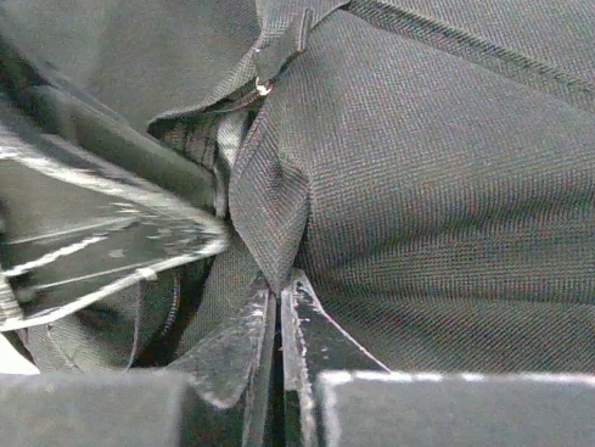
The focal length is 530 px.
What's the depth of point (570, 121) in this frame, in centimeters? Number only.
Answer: 15.4
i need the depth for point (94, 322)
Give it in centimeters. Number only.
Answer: 23.0
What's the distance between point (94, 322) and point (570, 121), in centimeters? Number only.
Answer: 19.9
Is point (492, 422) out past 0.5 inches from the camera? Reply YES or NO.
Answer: YES
